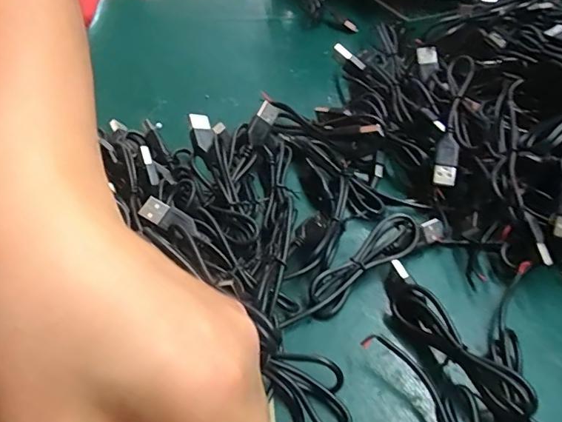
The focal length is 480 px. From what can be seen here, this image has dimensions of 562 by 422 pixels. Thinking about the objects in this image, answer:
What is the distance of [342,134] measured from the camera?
1.094 ft

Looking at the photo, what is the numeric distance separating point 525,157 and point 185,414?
239 millimetres

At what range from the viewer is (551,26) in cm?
32.2

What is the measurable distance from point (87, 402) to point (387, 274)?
17.9cm

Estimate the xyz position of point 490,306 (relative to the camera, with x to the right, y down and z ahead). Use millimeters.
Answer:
(116, 53, 264)

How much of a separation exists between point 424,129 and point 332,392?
0.617ft

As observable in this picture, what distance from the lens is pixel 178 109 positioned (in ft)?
1.233

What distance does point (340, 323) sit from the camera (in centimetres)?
25.6

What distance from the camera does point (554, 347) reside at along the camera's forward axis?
0.813ft

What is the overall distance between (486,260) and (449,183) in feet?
0.168

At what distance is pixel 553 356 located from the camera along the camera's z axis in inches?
9.59

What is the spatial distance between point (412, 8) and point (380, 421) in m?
0.425

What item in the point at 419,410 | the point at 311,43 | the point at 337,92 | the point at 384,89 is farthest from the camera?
the point at 311,43

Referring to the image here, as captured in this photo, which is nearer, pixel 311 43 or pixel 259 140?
pixel 259 140

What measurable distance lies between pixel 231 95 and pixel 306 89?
65 millimetres

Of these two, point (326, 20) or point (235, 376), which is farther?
point (326, 20)

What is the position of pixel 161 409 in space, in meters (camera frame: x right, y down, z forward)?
(-0.033, 0.055, 0.134)

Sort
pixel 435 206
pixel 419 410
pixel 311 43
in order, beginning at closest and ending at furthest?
1. pixel 419 410
2. pixel 435 206
3. pixel 311 43

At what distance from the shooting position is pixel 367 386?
9.16 inches

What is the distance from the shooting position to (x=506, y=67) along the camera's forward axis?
12.61 inches

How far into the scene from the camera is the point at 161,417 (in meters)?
0.134

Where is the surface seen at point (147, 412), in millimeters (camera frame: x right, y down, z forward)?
(-37, 56, 134)

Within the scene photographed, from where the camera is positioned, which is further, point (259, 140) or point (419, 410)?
point (259, 140)
